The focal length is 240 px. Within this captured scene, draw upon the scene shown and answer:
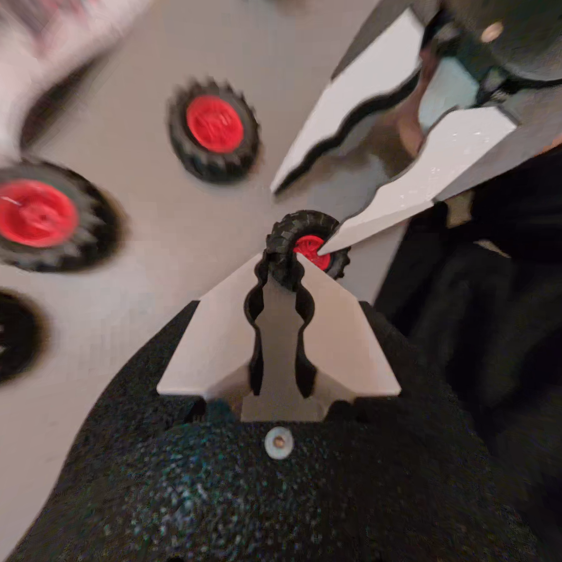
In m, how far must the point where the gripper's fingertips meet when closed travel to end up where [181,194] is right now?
0.078

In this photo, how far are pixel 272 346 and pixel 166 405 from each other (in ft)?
0.379

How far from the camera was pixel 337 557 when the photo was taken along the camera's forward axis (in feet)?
0.121

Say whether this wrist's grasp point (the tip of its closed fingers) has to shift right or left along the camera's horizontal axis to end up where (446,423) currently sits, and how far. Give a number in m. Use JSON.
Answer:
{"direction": "right", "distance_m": 0.040}

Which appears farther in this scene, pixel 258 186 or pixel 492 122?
pixel 258 186

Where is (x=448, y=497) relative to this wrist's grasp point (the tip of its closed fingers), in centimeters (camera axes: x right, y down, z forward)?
(3.0, 5.4, -11.0)

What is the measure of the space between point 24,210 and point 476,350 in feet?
1.118

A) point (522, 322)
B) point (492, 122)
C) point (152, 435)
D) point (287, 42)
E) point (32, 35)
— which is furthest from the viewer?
point (522, 322)

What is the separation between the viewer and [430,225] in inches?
11.72

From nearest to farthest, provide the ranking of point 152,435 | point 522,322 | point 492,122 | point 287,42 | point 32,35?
point 152,435, point 492,122, point 32,35, point 287,42, point 522,322

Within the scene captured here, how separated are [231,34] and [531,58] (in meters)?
0.176

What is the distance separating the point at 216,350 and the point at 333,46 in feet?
0.819

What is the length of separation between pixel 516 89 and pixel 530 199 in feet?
0.627

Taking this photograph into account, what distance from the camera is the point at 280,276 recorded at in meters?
0.147

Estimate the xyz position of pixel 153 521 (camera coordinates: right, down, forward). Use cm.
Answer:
(-2.2, 4.1, 4.0)

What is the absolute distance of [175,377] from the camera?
0.220 ft

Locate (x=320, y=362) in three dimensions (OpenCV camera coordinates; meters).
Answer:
(0.012, 0.025, 0.072)

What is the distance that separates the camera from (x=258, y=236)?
171mm

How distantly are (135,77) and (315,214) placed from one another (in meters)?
0.143

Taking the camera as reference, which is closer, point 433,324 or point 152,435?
point 152,435

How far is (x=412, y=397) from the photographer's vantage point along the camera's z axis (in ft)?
0.206

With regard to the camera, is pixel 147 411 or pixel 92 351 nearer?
pixel 147 411

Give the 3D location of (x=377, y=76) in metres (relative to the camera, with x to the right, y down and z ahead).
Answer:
(0.048, -0.100, 0.116)

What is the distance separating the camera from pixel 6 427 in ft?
0.414

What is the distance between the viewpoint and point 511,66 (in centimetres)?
9.5

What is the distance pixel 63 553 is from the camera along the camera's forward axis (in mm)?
37

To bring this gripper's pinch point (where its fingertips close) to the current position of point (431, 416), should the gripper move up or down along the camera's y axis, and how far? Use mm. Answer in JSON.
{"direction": "down", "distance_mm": 48}
